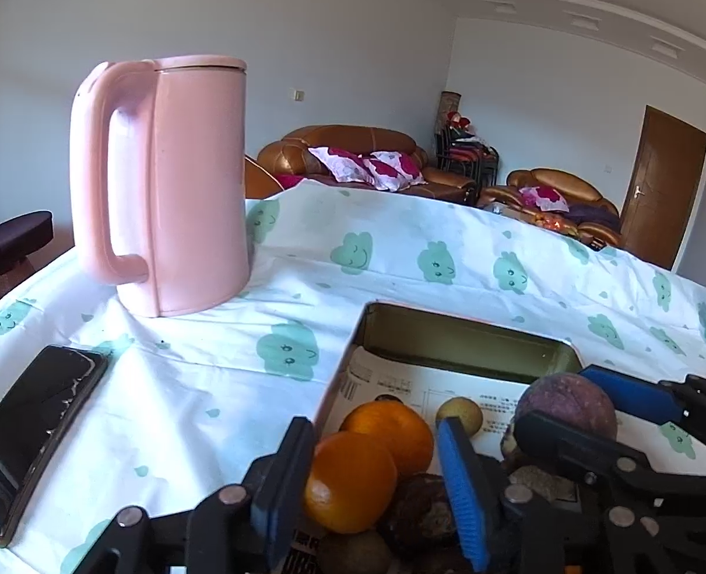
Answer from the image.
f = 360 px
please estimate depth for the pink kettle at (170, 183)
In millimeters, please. Its depth is about 240 mm.
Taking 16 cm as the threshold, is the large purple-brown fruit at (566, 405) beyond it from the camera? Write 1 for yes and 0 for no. 0
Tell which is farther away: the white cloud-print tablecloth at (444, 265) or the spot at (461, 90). The spot at (461, 90) is more distant.
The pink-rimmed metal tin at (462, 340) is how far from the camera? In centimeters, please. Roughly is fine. Maybe 23 cm.
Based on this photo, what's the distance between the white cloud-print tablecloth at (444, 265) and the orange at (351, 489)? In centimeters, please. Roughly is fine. That's roughly 32 cm.
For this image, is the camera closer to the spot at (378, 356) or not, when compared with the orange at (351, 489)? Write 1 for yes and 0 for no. 0
